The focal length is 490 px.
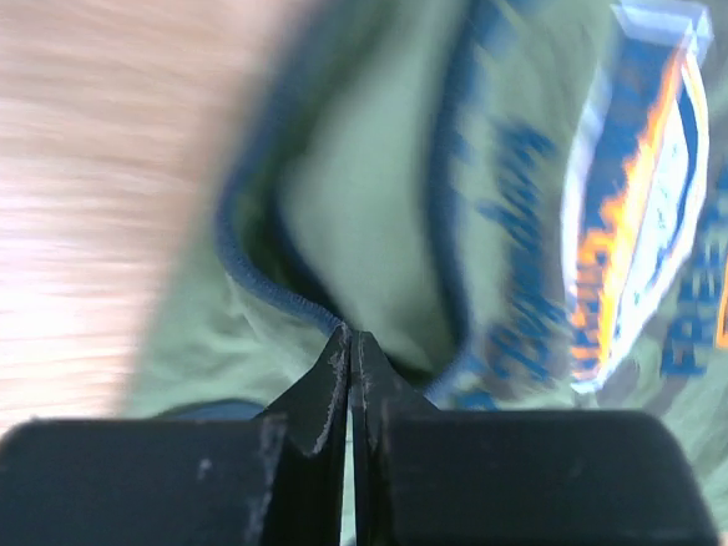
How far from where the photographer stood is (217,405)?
0.650 ft

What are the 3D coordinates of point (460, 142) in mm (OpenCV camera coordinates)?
(36, -48, 182)

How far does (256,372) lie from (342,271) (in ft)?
0.179

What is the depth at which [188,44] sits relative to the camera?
15.0 centimetres

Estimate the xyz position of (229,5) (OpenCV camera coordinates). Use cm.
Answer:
(-4.1, -8.2, 14.9)

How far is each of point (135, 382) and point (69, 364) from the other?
23 millimetres

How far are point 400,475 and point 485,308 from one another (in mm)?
174

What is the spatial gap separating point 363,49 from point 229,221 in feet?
0.246

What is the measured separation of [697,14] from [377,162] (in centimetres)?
15.0

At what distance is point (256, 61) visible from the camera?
0.515 feet

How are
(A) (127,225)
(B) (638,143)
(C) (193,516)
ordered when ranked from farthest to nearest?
1. (B) (638,143)
2. (A) (127,225)
3. (C) (193,516)

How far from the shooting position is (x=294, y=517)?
0.142 feet

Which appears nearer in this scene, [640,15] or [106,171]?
[106,171]

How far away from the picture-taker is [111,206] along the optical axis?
16.0 centimetres

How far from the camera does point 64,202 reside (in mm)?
155

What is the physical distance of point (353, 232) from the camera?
185mm

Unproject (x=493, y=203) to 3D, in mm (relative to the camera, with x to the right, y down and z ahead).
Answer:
(50, -27, 190)

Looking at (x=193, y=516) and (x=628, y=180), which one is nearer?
(x=193, y=516)

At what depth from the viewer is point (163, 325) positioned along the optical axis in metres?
0.180

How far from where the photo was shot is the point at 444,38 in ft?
0.559

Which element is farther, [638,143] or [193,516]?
[638,143]

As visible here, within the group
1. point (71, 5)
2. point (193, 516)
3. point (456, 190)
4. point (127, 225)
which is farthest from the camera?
point (456, 190)

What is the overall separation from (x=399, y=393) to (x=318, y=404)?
0.052 feet
